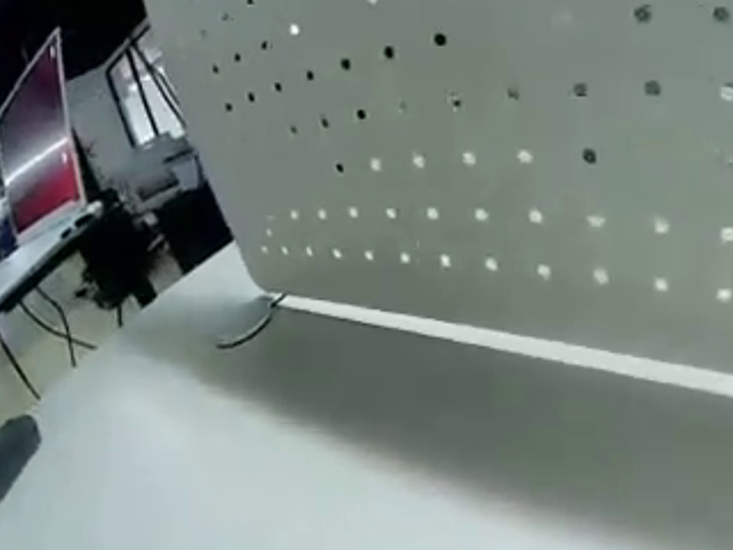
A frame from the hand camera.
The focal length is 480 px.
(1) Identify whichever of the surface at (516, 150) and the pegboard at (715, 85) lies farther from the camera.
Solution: The surface at (516, 150)
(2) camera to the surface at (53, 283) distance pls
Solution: 3.495 m
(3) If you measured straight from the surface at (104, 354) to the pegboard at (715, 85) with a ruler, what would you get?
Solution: 0.497 m
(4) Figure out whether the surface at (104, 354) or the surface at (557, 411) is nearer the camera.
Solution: The surface at (557, 411)
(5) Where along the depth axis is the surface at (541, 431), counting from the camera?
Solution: 0.183 m
